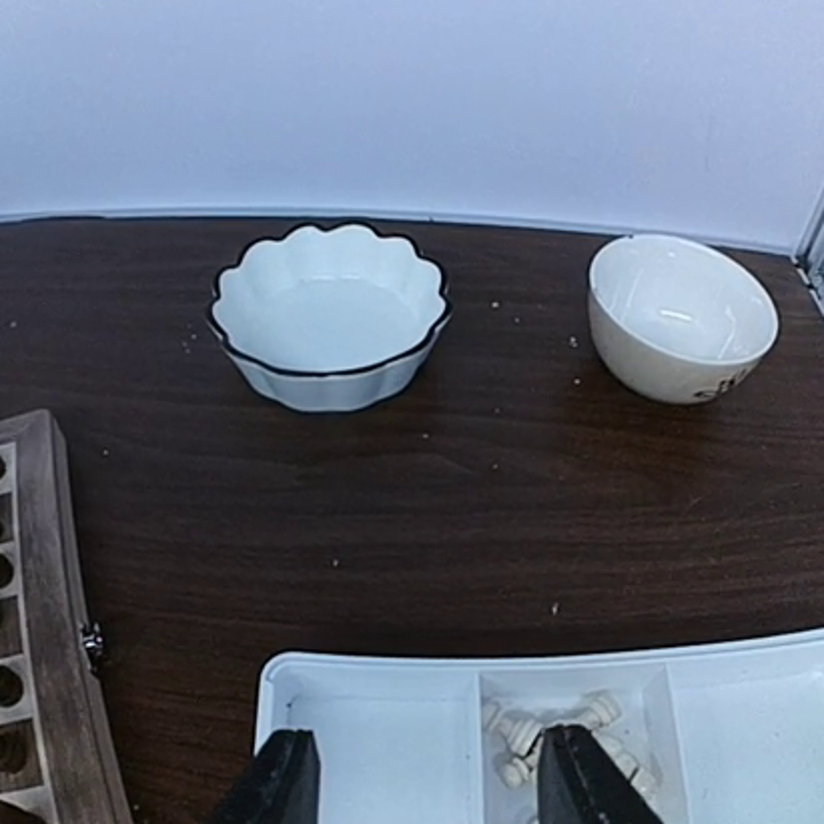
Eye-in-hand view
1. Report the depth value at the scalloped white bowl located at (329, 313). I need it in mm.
428 millimeters
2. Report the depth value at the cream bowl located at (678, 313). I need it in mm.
418 millimeters
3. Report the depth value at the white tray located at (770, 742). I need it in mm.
257 millimeters
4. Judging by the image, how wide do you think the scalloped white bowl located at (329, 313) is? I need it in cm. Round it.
13 centimeters
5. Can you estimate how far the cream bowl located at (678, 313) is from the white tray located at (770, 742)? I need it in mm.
267 millimeters
